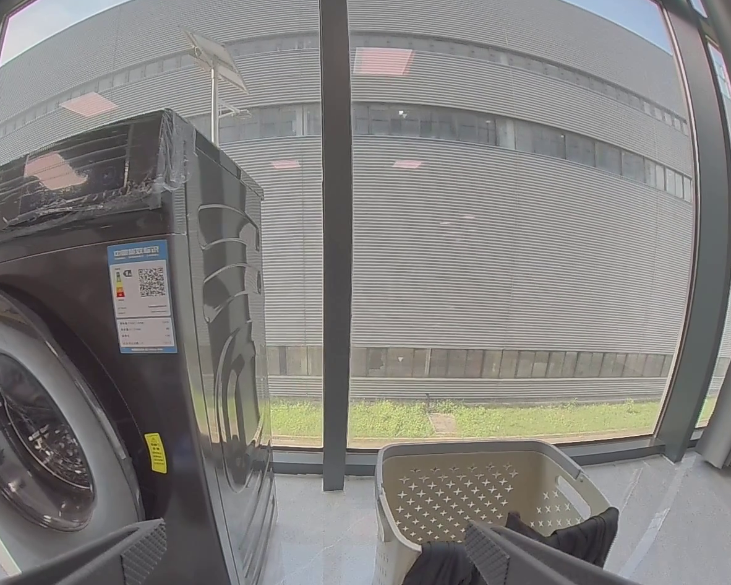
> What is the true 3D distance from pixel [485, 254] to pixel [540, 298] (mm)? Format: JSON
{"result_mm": 224}
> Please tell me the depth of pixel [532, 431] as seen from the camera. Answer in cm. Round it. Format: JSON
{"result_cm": 99}
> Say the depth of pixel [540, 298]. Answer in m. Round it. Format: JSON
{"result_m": 0.93}
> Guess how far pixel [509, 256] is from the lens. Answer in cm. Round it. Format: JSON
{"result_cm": 91}
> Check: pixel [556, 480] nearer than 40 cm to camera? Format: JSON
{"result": false}
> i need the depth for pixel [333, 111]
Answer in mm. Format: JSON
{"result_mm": 716}
